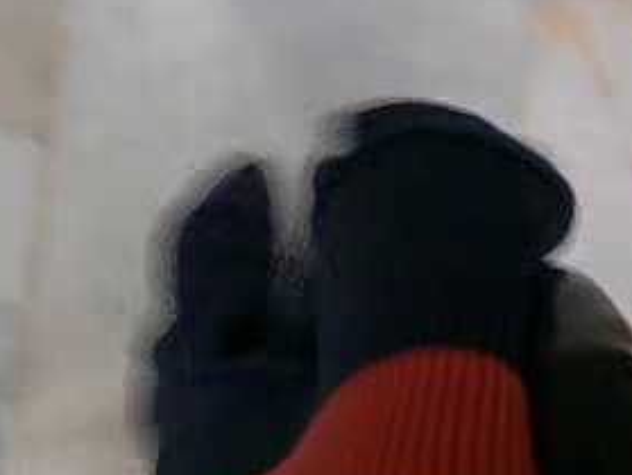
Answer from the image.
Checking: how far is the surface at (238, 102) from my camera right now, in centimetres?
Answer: 60.4cm
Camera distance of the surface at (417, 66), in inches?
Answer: 23.9in
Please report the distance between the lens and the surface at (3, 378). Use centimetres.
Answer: 60.5cm
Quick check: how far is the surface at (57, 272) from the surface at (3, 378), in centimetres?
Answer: 7.9cm
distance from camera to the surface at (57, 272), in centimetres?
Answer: 60.4cm
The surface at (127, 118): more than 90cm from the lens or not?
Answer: nope
